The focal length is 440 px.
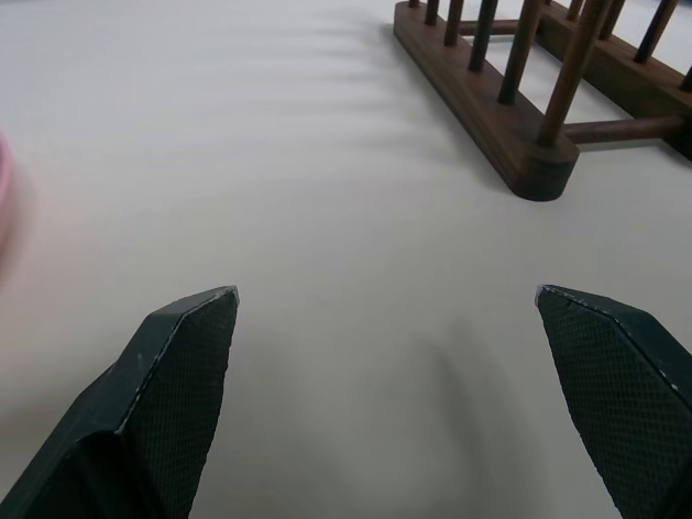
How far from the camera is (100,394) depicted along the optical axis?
60 mm

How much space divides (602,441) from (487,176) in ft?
0.486

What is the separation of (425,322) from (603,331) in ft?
0.214

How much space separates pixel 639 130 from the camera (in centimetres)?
21.7

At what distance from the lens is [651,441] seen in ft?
0.211

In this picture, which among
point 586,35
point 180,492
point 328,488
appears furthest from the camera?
point 586,35

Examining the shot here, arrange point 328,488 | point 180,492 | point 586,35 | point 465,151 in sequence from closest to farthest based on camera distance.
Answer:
point 180,492
point 328,488
point 586,35
point 465,151

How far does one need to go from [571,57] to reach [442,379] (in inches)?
5.20

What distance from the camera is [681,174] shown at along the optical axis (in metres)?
0.211

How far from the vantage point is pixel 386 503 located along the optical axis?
101 millimetres

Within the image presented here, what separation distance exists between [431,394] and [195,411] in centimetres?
6.9

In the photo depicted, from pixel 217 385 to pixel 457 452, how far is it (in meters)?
0.064

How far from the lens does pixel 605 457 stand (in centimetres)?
7.6

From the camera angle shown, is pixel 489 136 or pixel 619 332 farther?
pixel 489 136

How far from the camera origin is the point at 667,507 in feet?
0.206

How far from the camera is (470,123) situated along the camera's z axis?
0.720 ft

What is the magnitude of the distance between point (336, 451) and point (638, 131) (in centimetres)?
21.8

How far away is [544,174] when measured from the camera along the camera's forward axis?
179 millimetres

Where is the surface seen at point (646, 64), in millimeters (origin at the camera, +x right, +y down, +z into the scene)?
(182, -118, 259)

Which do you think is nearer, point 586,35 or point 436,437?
point 436,437

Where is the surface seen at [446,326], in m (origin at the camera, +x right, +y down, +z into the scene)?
(0.032, 0.021, 0.137)

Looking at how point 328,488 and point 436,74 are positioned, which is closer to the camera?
point 328,488

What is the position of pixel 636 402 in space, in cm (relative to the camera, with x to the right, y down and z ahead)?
(4.6, 2.3, 6.8)
